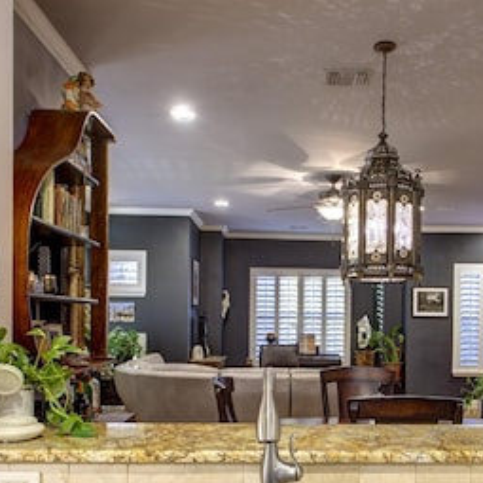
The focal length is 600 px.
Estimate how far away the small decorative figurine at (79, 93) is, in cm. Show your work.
Edges: (81, 71), (81, 110)
Actual size ≈ 17.4 cm
Size in the image = 110 − 71 = 39 px
Depth = focal length × actual size ÷ size in the image = 600 × 17.4 ÷ 39 = 267.7 cm
